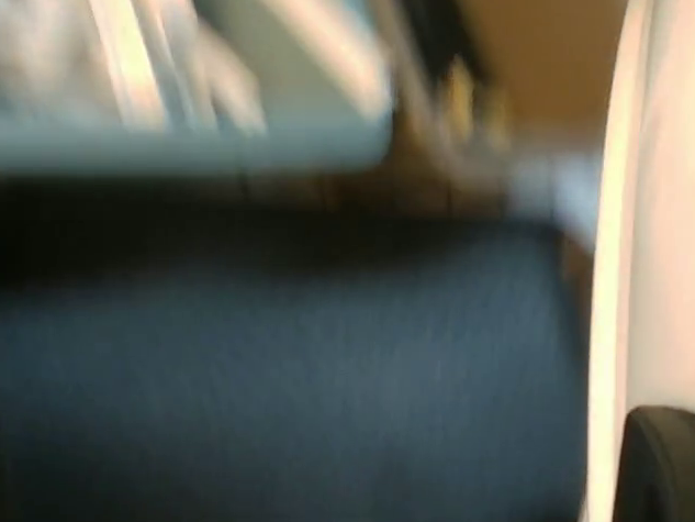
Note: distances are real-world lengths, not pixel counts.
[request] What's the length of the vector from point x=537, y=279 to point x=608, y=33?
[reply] Approximately 15.1 cm.
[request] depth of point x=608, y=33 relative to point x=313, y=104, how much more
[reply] About 19.1 cm.
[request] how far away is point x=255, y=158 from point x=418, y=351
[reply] That's roughly 18.5 cm.
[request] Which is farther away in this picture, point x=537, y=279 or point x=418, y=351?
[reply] The more distant is point x=537, y=279.
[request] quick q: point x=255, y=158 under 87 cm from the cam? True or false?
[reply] true
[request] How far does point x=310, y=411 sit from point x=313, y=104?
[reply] Around 13.7 cm, point to point.
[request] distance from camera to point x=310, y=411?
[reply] It's roughly 43.9 cm from the lens.
